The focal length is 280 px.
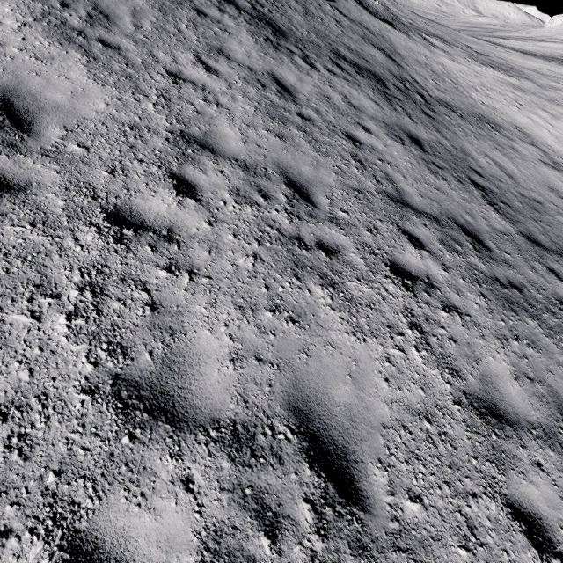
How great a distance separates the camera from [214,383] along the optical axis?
111 inches

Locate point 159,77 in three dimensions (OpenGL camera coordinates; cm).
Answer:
(-240, 401, -554)

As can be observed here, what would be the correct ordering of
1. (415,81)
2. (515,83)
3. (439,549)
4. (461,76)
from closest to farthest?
1. (439,549)
2. (415,81)
3. (461,76)
4. (515,83)

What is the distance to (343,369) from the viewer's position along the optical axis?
3363 mm

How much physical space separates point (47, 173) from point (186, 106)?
2876 millimetres

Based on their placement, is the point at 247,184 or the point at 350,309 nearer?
the point at 350,309

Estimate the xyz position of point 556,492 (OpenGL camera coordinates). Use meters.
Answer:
(3.25, -2.49, -3.33)

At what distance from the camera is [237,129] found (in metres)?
5.45

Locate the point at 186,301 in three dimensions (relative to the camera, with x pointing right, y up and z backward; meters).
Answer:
(-1.08, -0.23, -3.20)

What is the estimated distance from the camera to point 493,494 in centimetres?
309

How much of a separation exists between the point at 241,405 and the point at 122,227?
2.55 m

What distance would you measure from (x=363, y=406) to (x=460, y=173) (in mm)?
8119

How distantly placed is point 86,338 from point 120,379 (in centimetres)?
53

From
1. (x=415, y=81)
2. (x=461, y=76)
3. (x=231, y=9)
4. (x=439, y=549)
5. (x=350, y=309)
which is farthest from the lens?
(x=461, y=76)

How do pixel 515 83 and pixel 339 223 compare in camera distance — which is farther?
pixel 515 83

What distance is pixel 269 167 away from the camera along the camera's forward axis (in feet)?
16.8

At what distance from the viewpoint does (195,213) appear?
13.0 feet

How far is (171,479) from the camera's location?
233 centimetres

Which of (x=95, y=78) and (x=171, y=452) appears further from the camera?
(x=95, y=78)

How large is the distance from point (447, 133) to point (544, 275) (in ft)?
21.5

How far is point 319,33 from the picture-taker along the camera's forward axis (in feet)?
37.4

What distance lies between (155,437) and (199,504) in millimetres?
648

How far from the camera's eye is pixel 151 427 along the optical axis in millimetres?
2480
